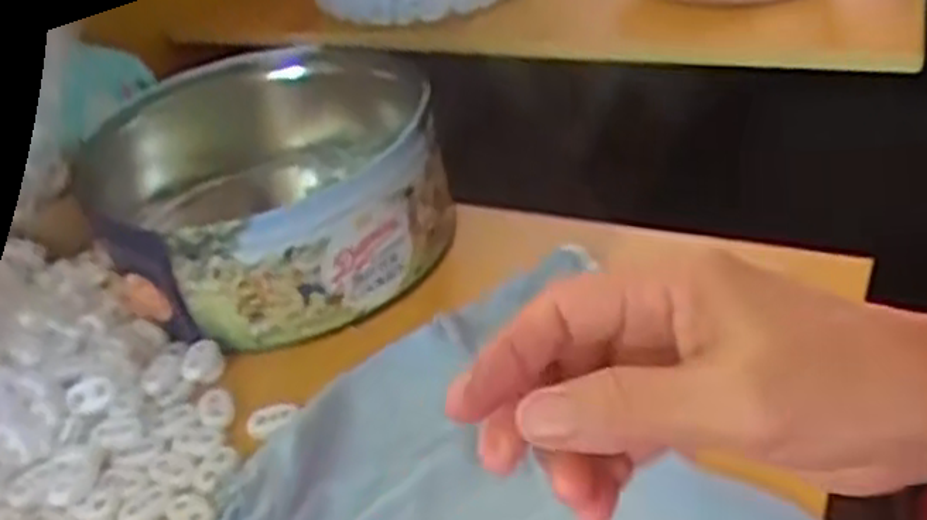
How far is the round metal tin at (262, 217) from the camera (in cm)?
51.9
